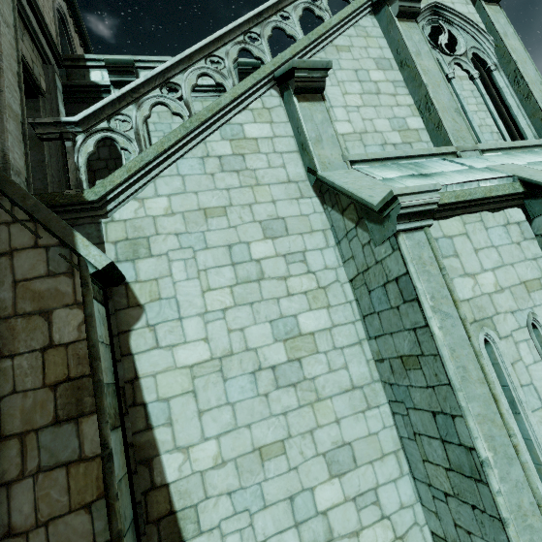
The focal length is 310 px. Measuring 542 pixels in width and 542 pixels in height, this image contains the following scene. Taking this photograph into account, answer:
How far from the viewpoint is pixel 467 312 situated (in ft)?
14.0

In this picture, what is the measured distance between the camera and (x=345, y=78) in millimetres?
6782

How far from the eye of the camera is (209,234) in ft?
16.4

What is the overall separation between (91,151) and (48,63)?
446 cm

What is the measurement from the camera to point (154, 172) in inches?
201

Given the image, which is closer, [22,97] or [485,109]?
[22,97]

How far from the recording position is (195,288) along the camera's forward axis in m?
4.67

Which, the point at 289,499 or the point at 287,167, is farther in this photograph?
the point at 287,167

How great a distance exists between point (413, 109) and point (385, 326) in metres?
5.36

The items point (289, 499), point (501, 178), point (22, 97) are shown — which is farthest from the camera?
point (22, 97)

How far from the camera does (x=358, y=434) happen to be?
14.5ft

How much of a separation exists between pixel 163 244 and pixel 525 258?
5734mm

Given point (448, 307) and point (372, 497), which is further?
point (372, 497)

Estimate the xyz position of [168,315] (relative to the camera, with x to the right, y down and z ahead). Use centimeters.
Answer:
(-145, 64, 447)

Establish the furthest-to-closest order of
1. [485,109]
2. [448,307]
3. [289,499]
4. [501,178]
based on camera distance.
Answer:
[485,109] > [501,178] > [289,499] > [448,307]

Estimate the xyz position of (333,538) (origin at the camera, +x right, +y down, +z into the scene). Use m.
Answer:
(0.82, 3.51, 3.93)

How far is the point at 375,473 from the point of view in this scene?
4.29 metres

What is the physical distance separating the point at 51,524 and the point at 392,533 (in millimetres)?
4080

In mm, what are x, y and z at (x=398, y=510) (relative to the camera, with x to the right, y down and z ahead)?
(1794, 3379, 4192)

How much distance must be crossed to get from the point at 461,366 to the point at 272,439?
8.49 feet

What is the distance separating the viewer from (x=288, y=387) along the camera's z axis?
14.6 feet

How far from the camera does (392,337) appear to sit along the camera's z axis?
4.19 meters

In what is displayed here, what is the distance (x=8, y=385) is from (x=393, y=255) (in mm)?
4486
